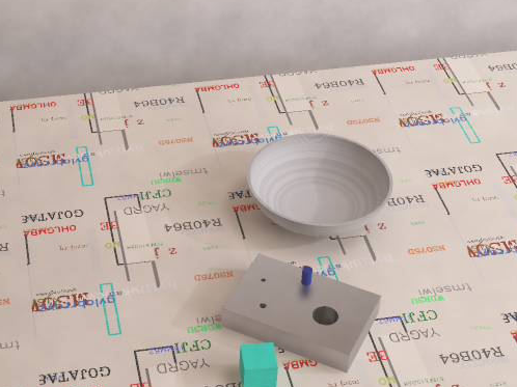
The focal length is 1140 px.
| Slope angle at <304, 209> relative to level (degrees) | 0 |
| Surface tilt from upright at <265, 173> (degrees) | 39 |
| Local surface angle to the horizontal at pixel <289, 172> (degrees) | 37 |
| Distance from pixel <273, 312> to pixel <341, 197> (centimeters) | 19.7 |
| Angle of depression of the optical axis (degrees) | 40 |
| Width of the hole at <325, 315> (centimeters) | 2.3 |
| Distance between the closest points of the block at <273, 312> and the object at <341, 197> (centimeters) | 4.0 |
